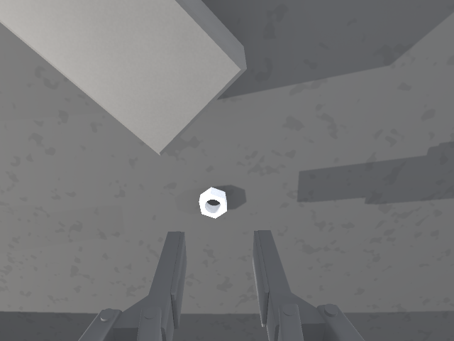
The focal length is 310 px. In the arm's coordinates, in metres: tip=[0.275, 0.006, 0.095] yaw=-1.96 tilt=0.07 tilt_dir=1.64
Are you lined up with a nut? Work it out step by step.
Nut: at (212, 208)
Going straight down, the gripper lands at: (222, 206)
Gap right in the image ≈ -0.007 m
Gap up in the image ≈ -0.006 m
Image right, in the arm's axes = (cos(yaw), sin(yaw)) = (cos(-1.96), sin(-1.96)) = (-0.379, -0.925)
Image up, in the arm's axes = (-sin(yaw), cos(yaw)) = (0.925, -0.379)
Move = gap right × image right + gap up × image up = -0.007 × (-0.379, -0.925) + (-0.006) × (0.925, -0.379) = (-0.003, 0.009) m
Target = tip + move = (0.275, 0.006) + (-0.003, 0.009) = (0.272, 0.015) m
Distance to move = √((-0.003)² + 0.009²) = 0.009 m
Lined up (within 0.02 m)? 0.009 < 0.02, so yes
